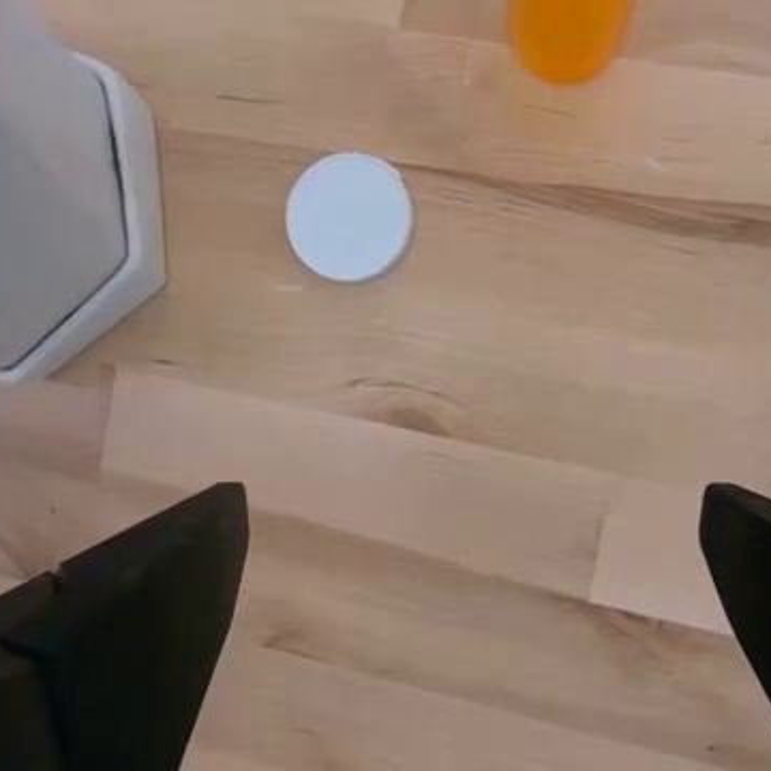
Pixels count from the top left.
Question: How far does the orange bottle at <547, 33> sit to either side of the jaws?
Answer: 2.9 centimetres right

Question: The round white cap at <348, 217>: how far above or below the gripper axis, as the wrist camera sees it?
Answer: 2.6 centimetres up

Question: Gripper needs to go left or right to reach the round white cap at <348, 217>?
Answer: left

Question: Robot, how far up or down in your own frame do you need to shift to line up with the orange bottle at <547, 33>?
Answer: 8.4 centimetres up

